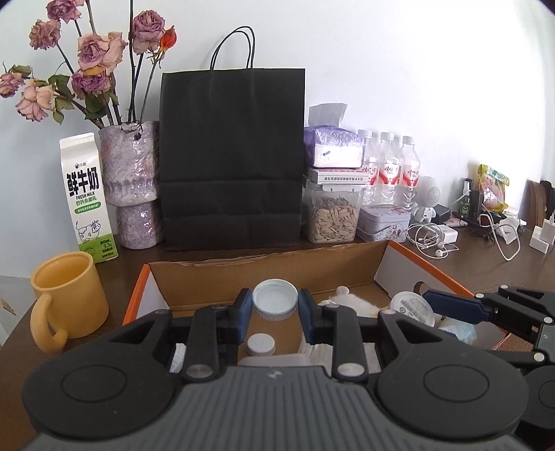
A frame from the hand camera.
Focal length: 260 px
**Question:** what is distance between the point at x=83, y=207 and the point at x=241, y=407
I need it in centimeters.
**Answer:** 45.3 cm

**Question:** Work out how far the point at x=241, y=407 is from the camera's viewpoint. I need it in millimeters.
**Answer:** 46 mm

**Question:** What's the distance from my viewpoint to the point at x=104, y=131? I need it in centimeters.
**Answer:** 35.8 cm

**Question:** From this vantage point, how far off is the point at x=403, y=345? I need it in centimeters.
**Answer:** 6.7 cm

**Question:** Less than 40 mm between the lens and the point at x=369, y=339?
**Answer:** Nope

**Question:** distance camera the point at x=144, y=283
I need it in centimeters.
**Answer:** 24.2 cm

